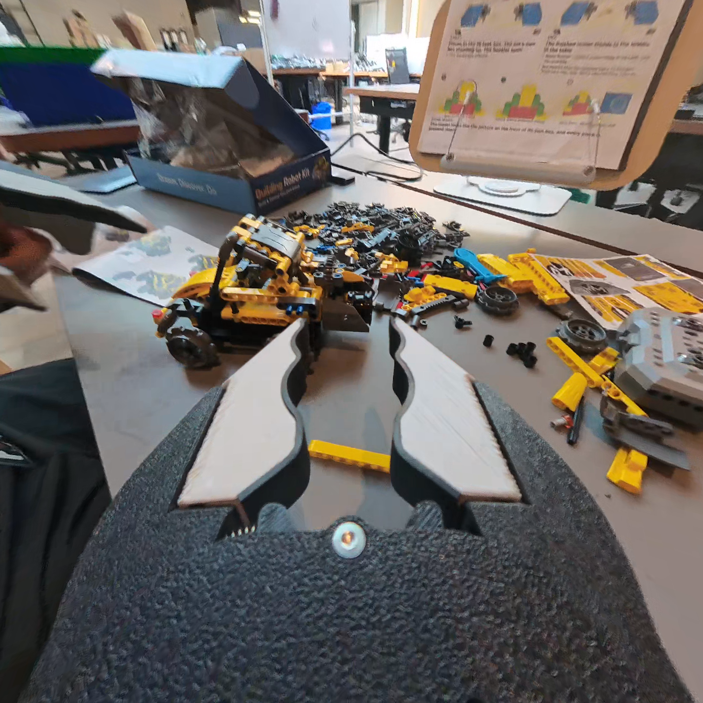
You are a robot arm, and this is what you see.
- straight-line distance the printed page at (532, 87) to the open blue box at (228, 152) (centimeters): 48.4
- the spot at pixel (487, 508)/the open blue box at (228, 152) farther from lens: open blue box at (228, 152)
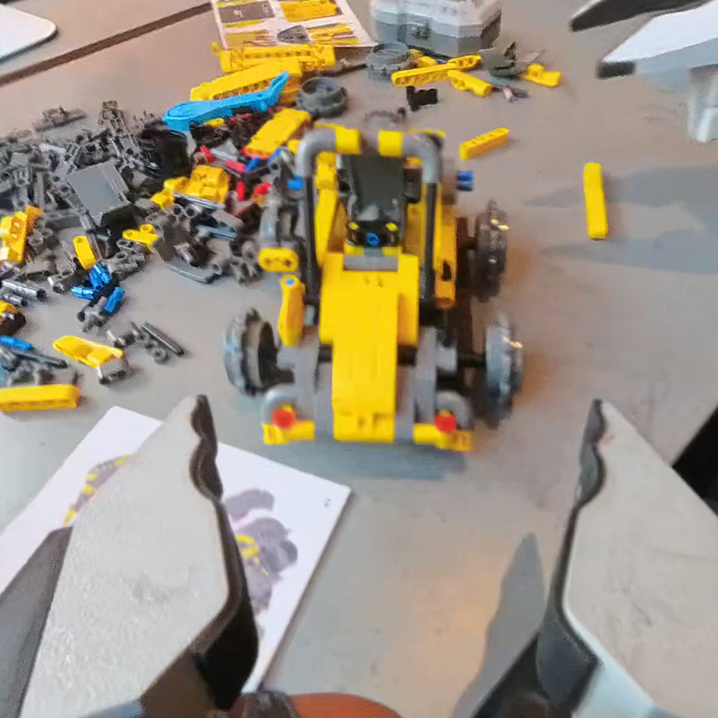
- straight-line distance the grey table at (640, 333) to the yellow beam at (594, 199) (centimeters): 10.4
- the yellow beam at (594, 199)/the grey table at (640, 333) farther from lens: yellow beam
